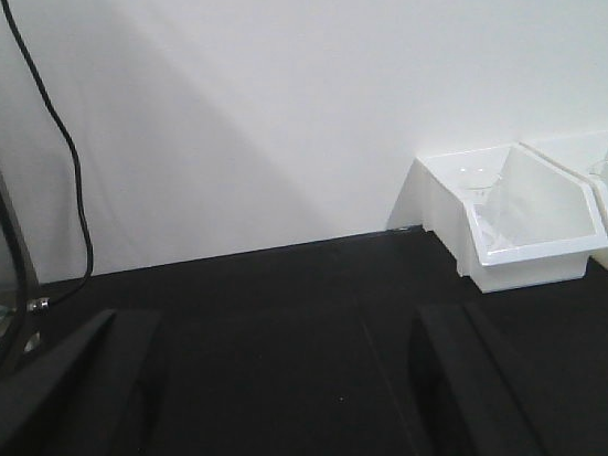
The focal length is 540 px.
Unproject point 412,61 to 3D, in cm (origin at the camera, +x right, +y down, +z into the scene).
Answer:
(15.0, -23.1, 75.1)

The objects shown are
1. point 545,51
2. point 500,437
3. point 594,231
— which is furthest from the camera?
point 545,51

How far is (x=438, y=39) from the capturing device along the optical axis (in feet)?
2.436

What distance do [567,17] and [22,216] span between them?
813 millimetres

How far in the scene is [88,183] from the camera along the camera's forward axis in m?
0.772

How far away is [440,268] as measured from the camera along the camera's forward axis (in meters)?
0.736

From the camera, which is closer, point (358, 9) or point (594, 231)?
point (594, 231)

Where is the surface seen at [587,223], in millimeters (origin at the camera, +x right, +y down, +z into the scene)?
(331, -6, 651)

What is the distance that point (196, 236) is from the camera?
2.709 ft

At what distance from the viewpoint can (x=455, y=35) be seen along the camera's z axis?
2.440ft

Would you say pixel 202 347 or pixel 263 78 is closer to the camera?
pixel 202 347

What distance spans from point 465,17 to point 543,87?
16.3cm

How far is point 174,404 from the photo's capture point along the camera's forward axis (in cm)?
56.6

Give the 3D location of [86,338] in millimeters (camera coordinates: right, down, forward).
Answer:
(-39, 20, 98)

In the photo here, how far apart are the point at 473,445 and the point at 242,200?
74.6 cm

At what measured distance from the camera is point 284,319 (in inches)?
26.62

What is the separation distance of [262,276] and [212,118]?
23.2 cm

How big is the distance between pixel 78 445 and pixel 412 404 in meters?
0.495

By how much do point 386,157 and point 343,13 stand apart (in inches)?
8.42

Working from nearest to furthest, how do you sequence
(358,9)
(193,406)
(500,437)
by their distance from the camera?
(500,437) < (193,406) < (358,9)

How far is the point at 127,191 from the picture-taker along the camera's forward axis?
0.783 m

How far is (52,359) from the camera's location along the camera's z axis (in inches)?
3.60
